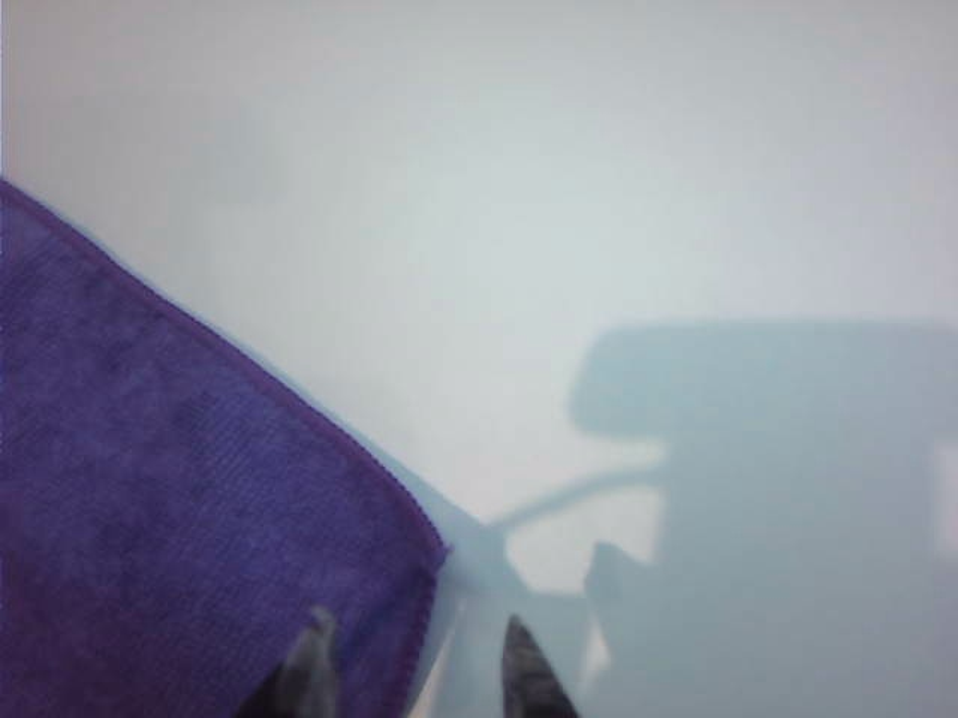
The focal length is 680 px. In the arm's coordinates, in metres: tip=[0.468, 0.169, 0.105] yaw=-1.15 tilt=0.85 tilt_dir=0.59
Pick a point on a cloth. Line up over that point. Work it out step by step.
Cloth: at (184, 507)
Where the gripper would land: (499, 597)
Offset right in the image ≈ -0.073 m
Offset up in the image ≈ 0.017 m
Image right, in the arm's axes = (cos(yaw), sin(yaw)) = (cos(-1.15), sin(-1.15)) = (0.408, -0.913)
Image up, in the arm's axes = (-sin(yaw), cos(yaw)) = (0.913, 0.408)
Move = offset right * image right + offset up * image up = -0.073 * (0.408, -0.913) + 0.017 * (0.913, 0.408) = (-0.014, 0.074) m
New position = tip + move = (0.468, 0.169) + (-0.014, 0.074) = (0.454, 0.243) m
Distance to move = sqrt((-0.014)^2 + 0.074^2) = 0.075 m
Lined up to begin with (within 0.02 m)? 0.075 >= 0.02, so no
